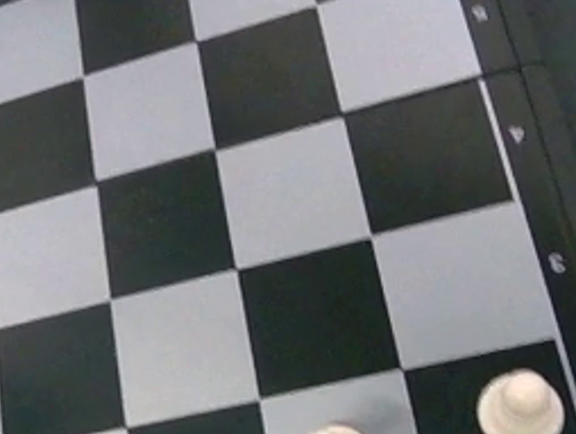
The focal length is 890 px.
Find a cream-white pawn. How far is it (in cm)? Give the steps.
Pixel: (522, 410)
Edge pixels: (477, 412), (563, 412)
Size in pixels = 563 - 477 = 86 px
Physical size: about 1.6 cm
Depth = focal length * physical size / size in pixels = 890 * 1.6 / 86 = 16.6 cm
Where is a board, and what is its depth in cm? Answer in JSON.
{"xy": [259, 205], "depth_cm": 21.1}
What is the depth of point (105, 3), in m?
0.24
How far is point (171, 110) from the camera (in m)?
0.23
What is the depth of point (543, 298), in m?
0.18
